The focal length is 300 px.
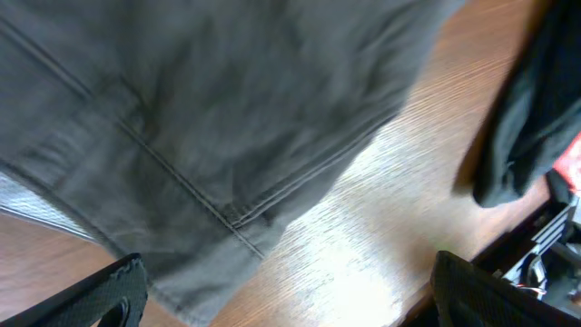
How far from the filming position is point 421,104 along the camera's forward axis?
0.725 ft

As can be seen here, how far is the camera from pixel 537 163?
28.4cm

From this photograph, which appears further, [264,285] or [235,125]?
[264,285]

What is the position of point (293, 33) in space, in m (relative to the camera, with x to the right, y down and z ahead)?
(0.001, -0.069, 0.154)

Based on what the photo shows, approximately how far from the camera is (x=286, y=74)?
6.26 inches

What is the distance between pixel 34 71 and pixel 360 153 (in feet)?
0.574

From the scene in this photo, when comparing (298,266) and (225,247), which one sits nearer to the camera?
(225,247)

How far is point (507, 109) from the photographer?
269 millimetres

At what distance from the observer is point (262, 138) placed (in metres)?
0.163

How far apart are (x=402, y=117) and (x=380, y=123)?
0.022 metres

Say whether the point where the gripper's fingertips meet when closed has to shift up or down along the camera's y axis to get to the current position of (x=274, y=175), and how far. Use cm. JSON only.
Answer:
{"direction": "up", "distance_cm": 2.7}

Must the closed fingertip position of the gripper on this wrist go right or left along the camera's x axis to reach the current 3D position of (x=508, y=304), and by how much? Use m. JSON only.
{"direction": "right", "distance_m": 0.048}

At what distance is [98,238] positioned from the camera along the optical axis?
13.5 centimetres

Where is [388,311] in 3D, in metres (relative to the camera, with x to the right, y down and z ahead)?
(0.095, 0.144, 0.287)

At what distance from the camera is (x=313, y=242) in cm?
20.6

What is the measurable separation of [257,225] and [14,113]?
0.399 feet

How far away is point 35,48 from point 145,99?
0.039 metres

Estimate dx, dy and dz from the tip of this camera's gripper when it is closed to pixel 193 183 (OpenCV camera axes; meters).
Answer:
(-0.049, -0.024, 0.055)

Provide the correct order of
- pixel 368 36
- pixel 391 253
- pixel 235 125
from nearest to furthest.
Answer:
pixel 235 125 → pixel 368 36 → pixel 391 253

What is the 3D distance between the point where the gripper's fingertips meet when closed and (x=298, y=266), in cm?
11.7

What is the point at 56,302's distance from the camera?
2.50 inches

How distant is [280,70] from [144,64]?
6.6 cm

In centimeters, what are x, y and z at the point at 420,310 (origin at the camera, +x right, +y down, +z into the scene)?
(14.1, 16.0, 32.1)

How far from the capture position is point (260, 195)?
6.81 inches

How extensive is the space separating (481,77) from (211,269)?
263 mm

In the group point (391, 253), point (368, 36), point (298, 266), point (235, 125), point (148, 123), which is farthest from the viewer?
point (391, 253)

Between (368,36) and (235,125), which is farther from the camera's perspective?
(368,36)
